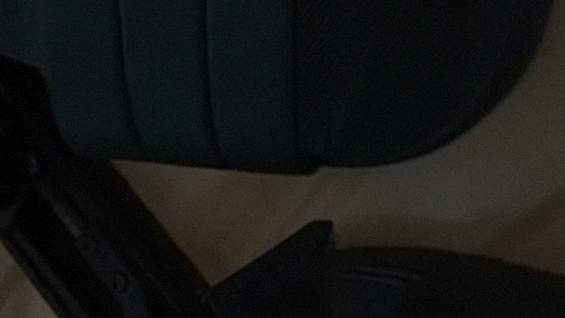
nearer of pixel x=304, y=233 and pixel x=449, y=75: Pixel x=304, y=233
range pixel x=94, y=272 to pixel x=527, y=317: 20 cm
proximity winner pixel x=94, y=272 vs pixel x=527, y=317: Pixel x=527, y=317
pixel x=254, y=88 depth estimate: 18 cm
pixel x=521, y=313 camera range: 17 cm
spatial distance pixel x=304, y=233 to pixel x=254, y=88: 9 cm
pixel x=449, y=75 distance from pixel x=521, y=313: 7 cm
